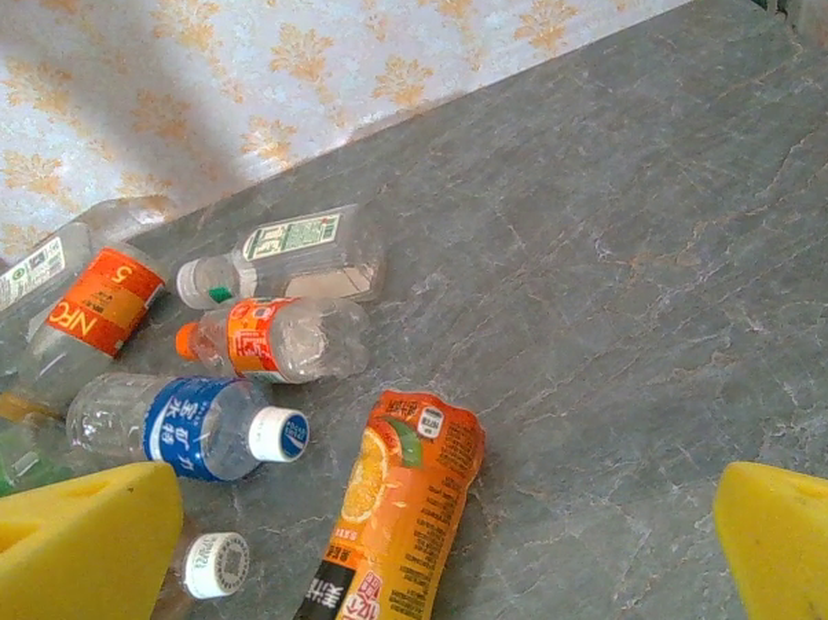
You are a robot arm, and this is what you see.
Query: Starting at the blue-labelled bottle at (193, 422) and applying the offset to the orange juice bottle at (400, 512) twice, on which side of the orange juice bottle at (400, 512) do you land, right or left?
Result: right
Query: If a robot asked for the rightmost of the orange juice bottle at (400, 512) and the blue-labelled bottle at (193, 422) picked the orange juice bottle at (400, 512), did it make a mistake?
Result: no
